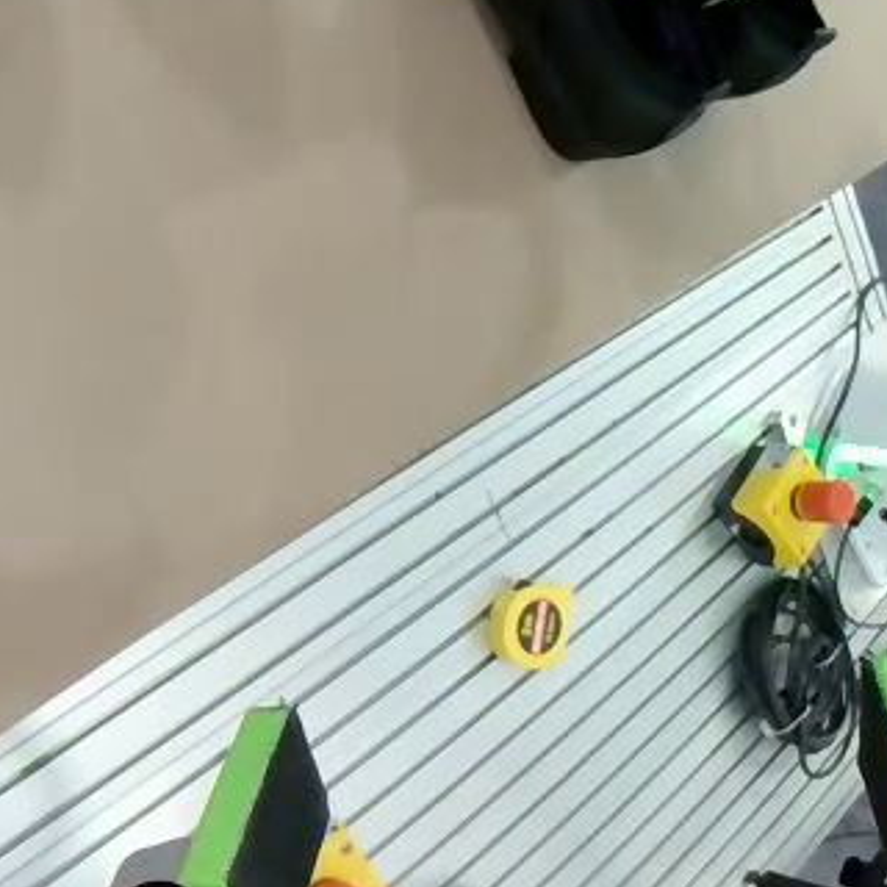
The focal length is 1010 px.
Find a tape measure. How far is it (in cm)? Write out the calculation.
Position in the image: (533, 613)
Edge pixels: (526, 666), (534, 586)
Span in the image = √((534 - 526)² + (666 - 586)²) = 80 px
Actual span ≈ 5.6 cm
Depth = focal length × actual span / span in the image = 1010 × 5.6 / 80 = 70.7 cm
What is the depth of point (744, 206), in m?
0.661
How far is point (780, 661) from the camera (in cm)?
85.1
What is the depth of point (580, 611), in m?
0.746
